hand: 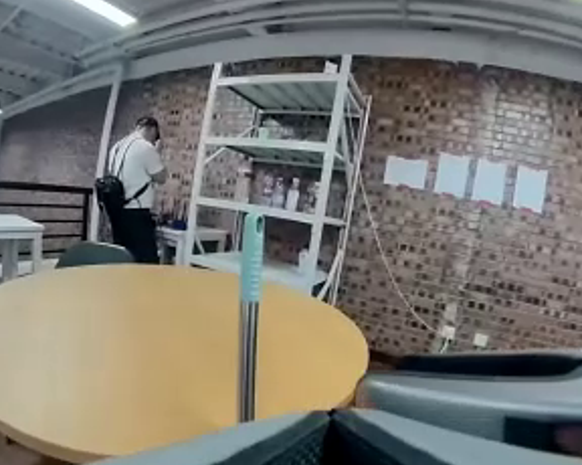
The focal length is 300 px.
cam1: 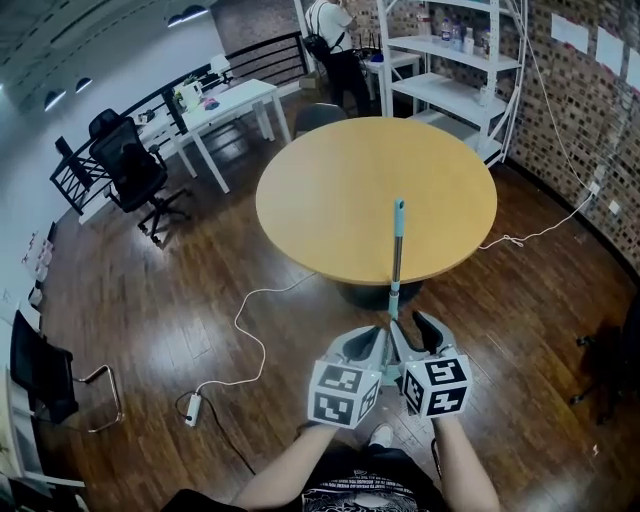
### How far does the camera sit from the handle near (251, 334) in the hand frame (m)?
~0.33 m

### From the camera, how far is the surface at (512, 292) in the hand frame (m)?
~1.81 m

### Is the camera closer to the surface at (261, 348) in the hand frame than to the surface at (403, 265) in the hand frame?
yes

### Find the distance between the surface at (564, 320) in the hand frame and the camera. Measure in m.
~1.62 m

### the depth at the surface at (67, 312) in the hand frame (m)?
~0.62 m

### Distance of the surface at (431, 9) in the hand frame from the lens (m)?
~1.75 m

